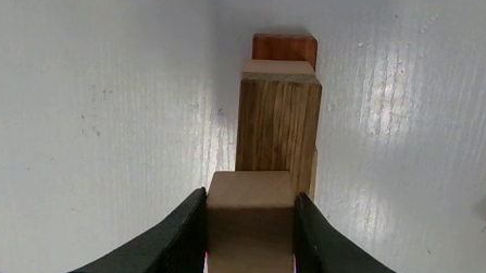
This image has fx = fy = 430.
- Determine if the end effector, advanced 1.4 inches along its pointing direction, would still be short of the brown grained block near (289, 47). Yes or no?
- Yes
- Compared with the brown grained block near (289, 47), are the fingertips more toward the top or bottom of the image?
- Bottom
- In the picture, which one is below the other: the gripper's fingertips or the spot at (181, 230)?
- The spot at (181, 230)
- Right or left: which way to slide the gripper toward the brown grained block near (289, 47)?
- Right
